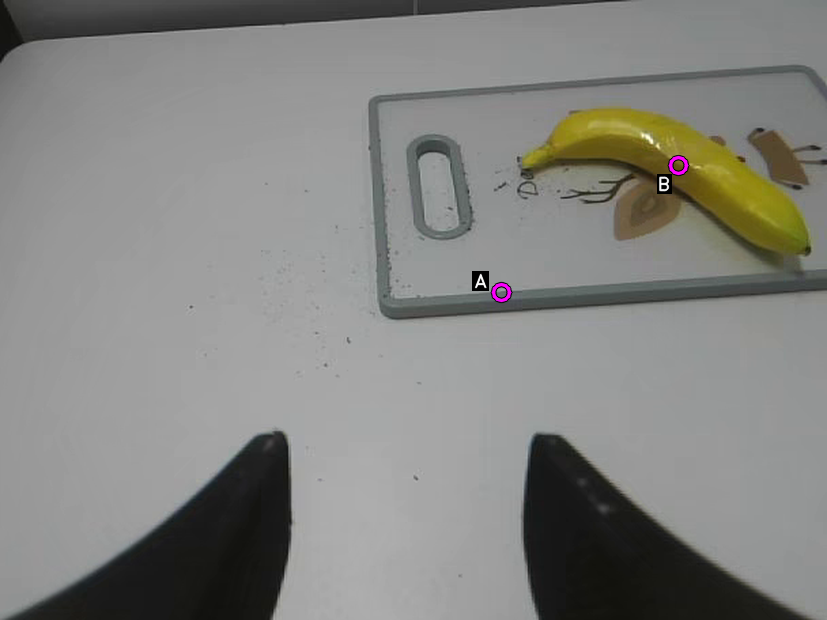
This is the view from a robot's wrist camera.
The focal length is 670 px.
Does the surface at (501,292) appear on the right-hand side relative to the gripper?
Yes.
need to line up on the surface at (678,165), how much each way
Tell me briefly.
180mm right and 6mm up should do it.
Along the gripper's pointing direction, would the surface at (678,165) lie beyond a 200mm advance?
Yes.
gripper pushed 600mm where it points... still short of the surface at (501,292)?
No.
